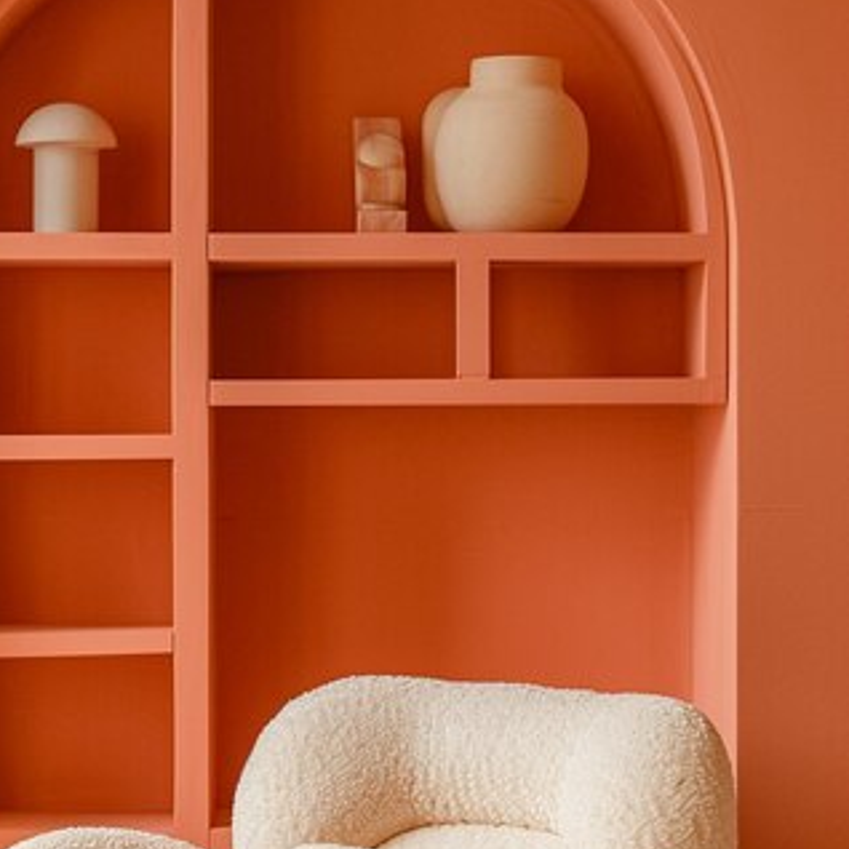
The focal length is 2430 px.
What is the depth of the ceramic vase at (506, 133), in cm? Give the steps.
Edge pixels: (506, 55), (506, 232)
Physical size ≈ 28.0 cm
Size in the image = 232 − 55 = 177 px
Depth = focal length × physical size / size in the image = 2430 × 28.0 / 177 = 384.4 cm
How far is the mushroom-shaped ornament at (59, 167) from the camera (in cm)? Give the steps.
Edge pixels: (66, 101), (65, 233)
Physical size ≈ 21.1 cm
Size in the image = √((66 − 65)² + (233 − 101)²) = 132 px
Depth = focal length × physical size / size in the image = 2430 × 21.1 / 132 = 388.4 cm
